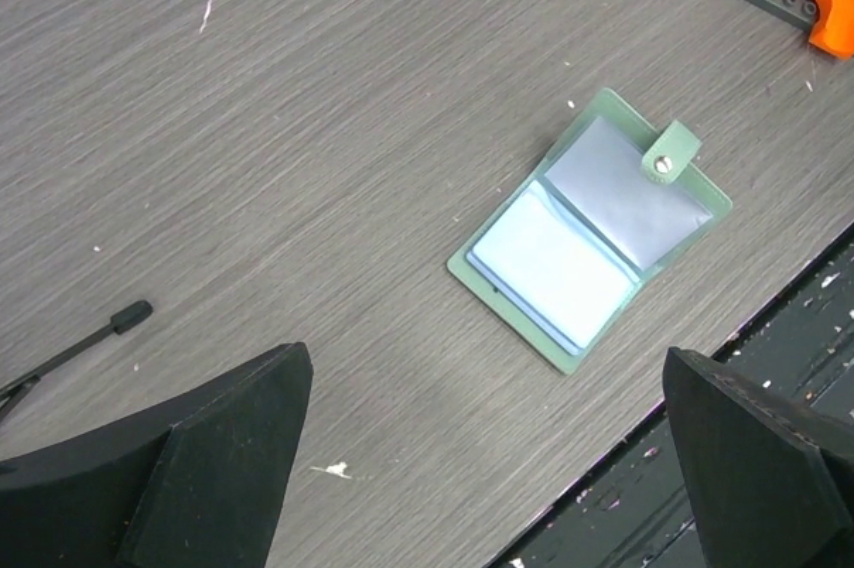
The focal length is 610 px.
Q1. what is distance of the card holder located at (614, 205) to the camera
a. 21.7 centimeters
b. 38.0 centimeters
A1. b.

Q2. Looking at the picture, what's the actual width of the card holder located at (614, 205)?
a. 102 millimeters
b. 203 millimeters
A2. a.

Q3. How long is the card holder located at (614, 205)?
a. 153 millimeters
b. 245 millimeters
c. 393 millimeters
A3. a.

